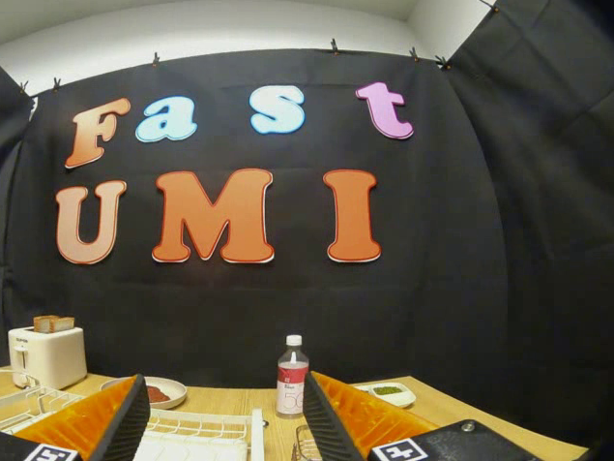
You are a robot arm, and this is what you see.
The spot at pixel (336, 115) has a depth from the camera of 0.980 m.
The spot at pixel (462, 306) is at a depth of 0.831 m.
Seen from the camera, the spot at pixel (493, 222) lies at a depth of 0.918 m.
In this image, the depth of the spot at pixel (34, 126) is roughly 0.854 m.
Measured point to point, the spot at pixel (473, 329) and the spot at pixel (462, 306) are 0.093 m apart.
